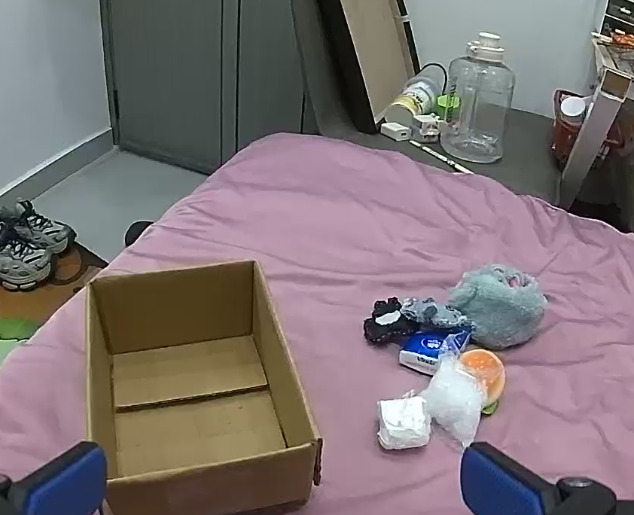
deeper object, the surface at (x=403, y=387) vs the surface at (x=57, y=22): The surface at (x=57, y=22).
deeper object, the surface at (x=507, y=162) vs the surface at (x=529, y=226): The surface at (x=507, y=162).
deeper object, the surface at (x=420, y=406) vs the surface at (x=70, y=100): The surface at (x=70, y=100).
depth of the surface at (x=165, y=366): 49.6 centimeters.
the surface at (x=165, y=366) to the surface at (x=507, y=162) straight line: 72.3 centimeters.
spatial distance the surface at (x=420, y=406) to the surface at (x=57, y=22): 152.1 centimeters.
